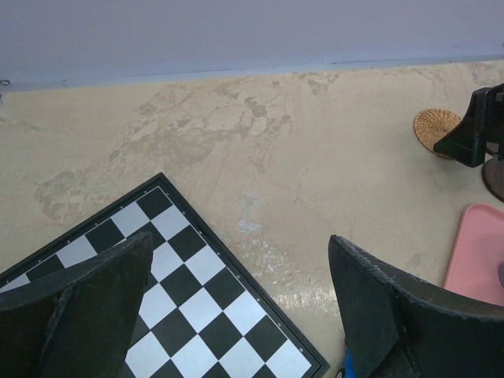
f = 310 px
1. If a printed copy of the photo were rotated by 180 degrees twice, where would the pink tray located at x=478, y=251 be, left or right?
right
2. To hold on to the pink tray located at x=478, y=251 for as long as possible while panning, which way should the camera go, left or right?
right
